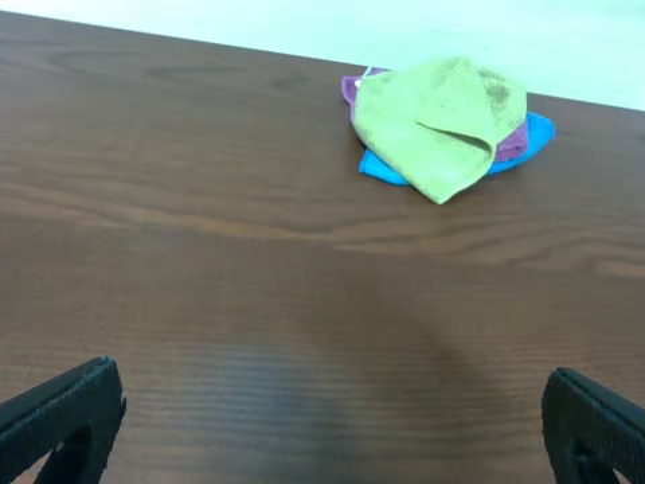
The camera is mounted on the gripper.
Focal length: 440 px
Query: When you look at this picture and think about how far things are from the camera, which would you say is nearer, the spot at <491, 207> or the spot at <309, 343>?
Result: The spot at <309, 343>.
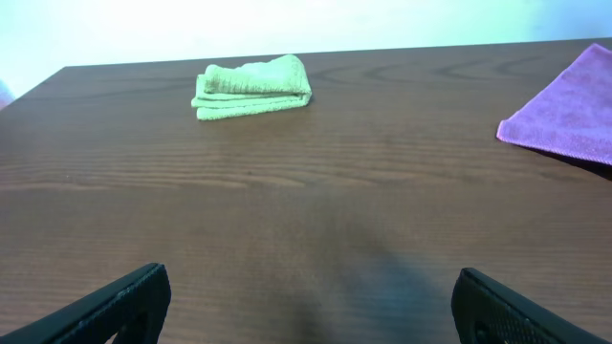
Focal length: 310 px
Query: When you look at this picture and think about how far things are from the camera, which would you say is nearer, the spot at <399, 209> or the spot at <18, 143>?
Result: The spot at <399, 209>.
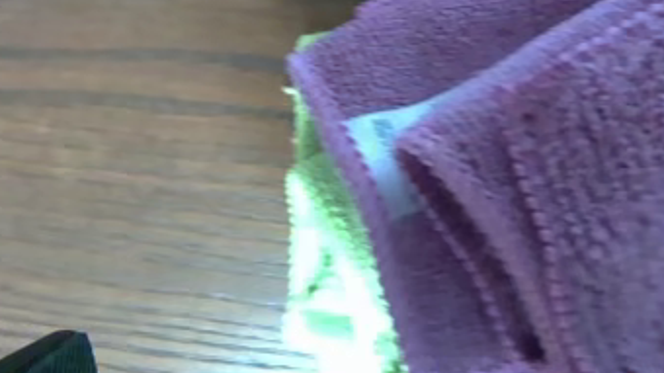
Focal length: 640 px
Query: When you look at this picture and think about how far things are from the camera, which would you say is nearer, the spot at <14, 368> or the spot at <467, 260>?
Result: The spot at <14, 368>.
